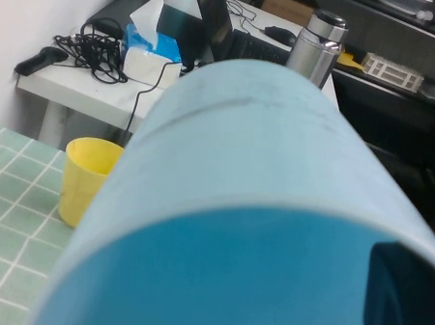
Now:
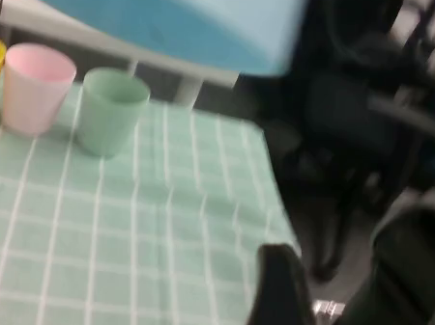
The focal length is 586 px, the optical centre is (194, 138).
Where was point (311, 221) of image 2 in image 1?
out of view
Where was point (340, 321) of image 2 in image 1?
out of view
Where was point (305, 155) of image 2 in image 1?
hidden
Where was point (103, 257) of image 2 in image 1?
out of view
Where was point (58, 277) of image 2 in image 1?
out of view
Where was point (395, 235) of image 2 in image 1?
out of view
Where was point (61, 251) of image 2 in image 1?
out of view
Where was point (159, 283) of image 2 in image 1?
out of view
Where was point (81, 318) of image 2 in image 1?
out of view
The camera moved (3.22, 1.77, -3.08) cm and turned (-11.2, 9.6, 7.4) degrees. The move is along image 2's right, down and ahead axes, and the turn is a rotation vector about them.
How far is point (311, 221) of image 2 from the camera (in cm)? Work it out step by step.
Match in image 1: out of view, so can't triangulate
Depth ≈ 187.1 cm
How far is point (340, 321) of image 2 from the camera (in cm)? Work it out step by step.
Match in image 1: out of view, so can't triangulate
Depth ≈ 53.7 cm
